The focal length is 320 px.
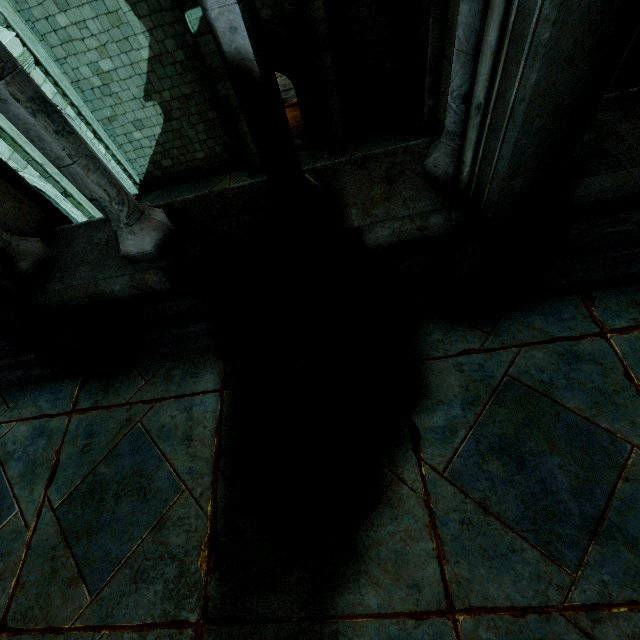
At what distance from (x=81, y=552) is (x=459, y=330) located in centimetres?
301

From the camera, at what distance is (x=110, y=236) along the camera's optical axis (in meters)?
2.20

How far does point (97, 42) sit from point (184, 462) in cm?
1335

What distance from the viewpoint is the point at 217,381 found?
2.57 metres

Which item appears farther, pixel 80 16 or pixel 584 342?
pixel 80 16

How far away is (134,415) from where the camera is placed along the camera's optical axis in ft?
8.42

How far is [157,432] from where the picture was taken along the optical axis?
2451 millimetres

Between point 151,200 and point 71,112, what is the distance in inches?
137

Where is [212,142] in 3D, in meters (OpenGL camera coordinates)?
(-4.12, 6.81, -12.27)

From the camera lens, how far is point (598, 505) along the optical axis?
1715 millimetres

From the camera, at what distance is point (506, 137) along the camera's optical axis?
51.1 inches

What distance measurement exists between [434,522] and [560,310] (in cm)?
168

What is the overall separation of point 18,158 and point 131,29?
5.05m

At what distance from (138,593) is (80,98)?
47.9 feet

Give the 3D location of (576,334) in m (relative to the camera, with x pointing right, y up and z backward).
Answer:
(1.75, -0.10, -2.18)

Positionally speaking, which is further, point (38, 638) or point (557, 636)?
point (38, 638)

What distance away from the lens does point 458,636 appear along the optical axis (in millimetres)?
1577

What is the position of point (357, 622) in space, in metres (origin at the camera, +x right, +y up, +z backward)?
(0.20, -1.59, -1.68)

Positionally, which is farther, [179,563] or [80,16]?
[80,16]

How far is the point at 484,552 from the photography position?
171 cm

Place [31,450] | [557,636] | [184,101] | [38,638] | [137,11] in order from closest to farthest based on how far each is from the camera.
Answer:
[557,636] < [38,638] < [31,450] < [137,11] < [184,101]

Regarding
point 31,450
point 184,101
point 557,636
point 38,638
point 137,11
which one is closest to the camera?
point 557,636

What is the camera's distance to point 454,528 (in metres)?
1.79
